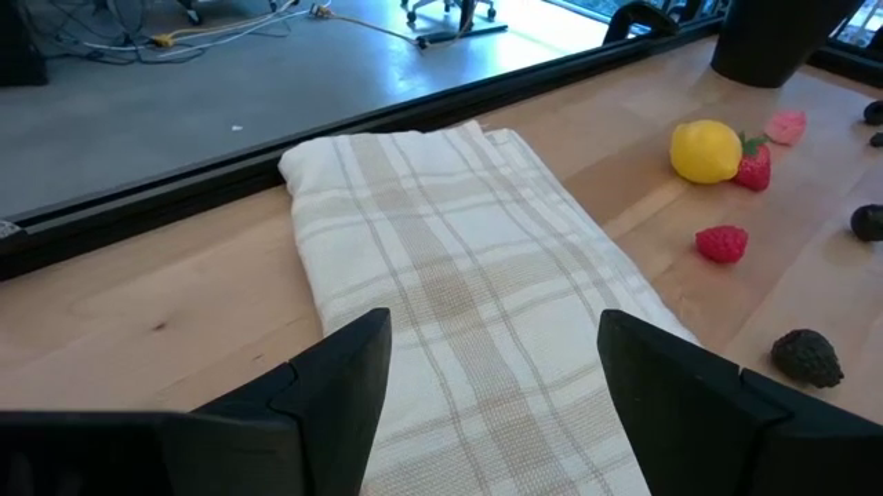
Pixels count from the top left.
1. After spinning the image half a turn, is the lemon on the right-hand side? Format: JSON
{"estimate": "no"}
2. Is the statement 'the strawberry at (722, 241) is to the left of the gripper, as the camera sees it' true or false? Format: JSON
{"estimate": "false"}
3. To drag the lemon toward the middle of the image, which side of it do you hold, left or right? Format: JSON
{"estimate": "left"}
